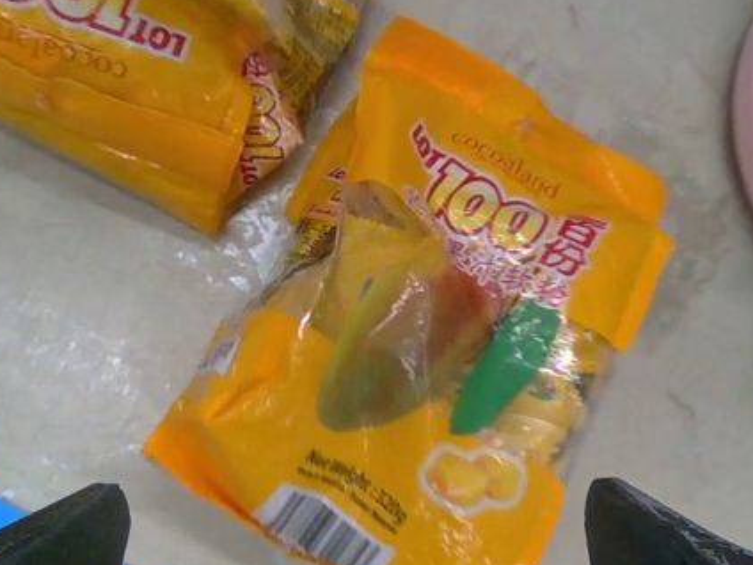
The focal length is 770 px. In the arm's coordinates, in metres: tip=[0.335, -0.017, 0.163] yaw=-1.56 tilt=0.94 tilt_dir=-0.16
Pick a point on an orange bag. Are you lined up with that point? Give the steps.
Orange bag: at (377, 416)
Where the gripper would land if lowered straight down: (305, 474)
Gap right in the picture ≈ 0.021 m
Gap up in the picture ≈ 0.018 m
Picture right, in the arm's axes = (cos(yaw), sin(yaw)) = (cos(-1.56), sin(-1.56)) = (0.011, -1.000)
Picture up, in the arm's axes = (-sin(yaw), cos(yaw)) = (1.000, 0.011)
Move = gap right × picture right + gap up × picture up = 0.021 × (0.011, -1.000) + 0.018 × (1.000, 0.011) = (0.018, -0.021) m
Goal = tip + move = (0.335, -0.017) + (0.018, -0.021) = (0.353, -0.038) m
Length of the move = √(0.018² + (-0.021)²) = 0.028 m
Lined up (within 0.02 m)? 0.028 ≥ 0.02, so no
